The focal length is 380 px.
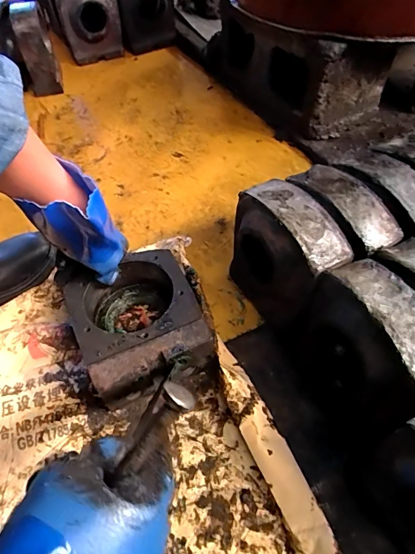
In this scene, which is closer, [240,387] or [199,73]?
[240,387]

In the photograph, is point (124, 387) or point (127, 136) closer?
point (124, 387)

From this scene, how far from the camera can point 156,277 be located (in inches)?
21.58

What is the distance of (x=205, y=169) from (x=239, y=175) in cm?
7.0

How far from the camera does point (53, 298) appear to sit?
0.567 metres

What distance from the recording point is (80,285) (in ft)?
1.656

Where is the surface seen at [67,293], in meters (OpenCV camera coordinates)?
(-0.187, 0.022, 0.502)

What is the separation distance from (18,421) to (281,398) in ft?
1.079

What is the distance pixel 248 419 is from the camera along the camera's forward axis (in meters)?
0.430

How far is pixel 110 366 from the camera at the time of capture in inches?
16.74

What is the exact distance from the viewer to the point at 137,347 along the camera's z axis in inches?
17.27

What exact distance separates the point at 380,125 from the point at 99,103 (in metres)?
0.663

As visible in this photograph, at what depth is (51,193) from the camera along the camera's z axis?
14.43 inches

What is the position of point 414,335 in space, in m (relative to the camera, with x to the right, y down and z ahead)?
(0.188, 0.053, 0.340)

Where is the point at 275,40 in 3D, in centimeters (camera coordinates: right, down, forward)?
(13.1, -45.6, 72.6)

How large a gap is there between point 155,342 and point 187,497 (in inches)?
6.92

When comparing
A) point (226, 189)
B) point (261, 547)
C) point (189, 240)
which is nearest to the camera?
point (261, 547)

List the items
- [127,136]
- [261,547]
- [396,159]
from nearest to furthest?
[261,547] → [396,159] → [127,136]

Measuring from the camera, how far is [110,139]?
0.848m

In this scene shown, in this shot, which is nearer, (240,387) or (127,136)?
(240,387)

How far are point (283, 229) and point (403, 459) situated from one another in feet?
0.825

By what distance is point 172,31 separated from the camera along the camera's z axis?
112.1 centimetres

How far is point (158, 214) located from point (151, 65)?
0.610 meters
